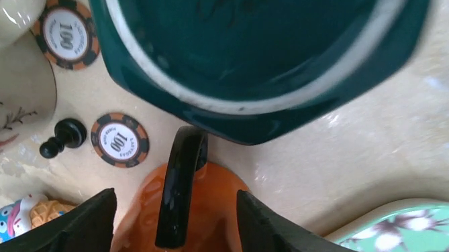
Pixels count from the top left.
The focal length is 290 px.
Pushing a blind up over this picture from the bottom, which disappears first: the black pawn or the orange mug? The orange mug
Along the image's horizontal, which way should someone push the black pawn to move it toward the black handle, right or left? Right
Which side edge of the image, right or left, would the flowered green tray at (413, 230) reach if pushed sideways along the longest route out? Left
Would the black pawn need a longer hook than the black handle to pull it in to the camera? Yes
If this image is rotated 90 degrees counterclockwise, would the black pawn end up above or below the gripper? Below
Tearing strips off a print of this image starting at its bottom, which of the black handle or the orange mug is torn away first? The orange mug
